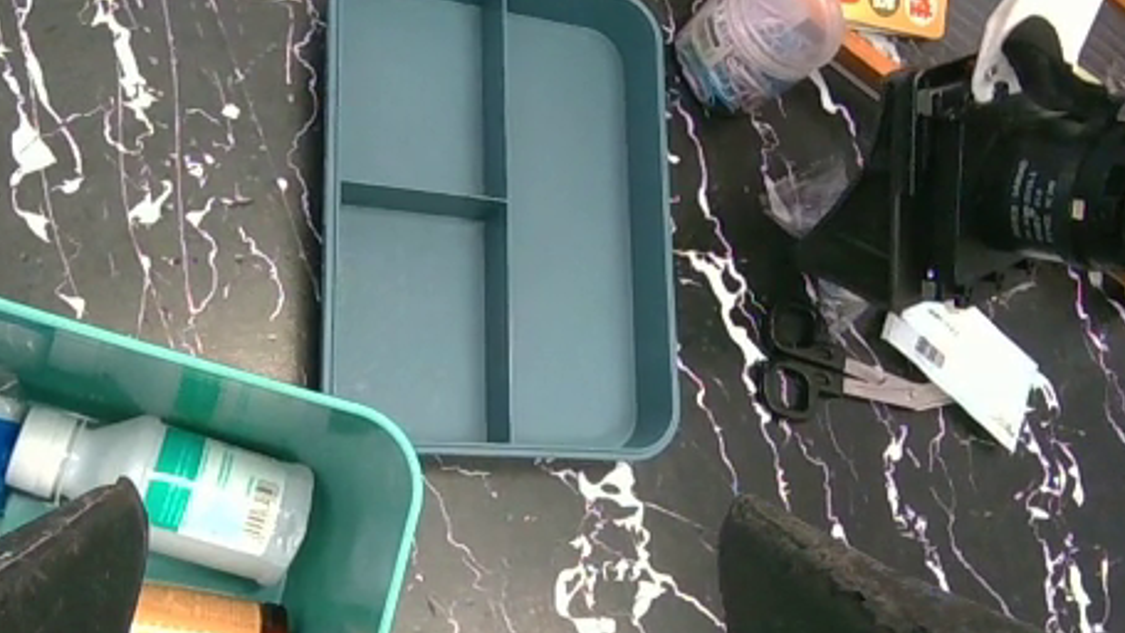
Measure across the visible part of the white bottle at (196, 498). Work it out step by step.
True size: about 9.9 cm
Edges: (19, 441), (304, 533)
Size in pixels = sqrt((304 - 19)^2 + (533 - 441)^2) = 299 px
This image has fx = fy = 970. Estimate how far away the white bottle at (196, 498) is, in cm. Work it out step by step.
Distance = focal length * true size / size in pixels = 970 * 9.9 / 299 = 32.1 cm
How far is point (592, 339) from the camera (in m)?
0.437
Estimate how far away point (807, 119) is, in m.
0.503
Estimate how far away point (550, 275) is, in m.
0.435
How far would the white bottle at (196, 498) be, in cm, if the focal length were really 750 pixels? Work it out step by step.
Distance = focal length * true size / size in pixels = 750 * 9.9 / 299 = 24.8 cm
